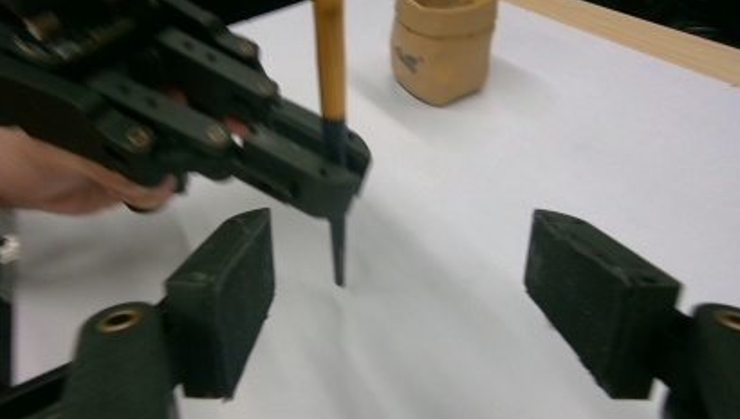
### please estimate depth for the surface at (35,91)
About 114 mm

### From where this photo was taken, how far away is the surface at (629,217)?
About 226 mm

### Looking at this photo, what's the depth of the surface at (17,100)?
About 120 mm

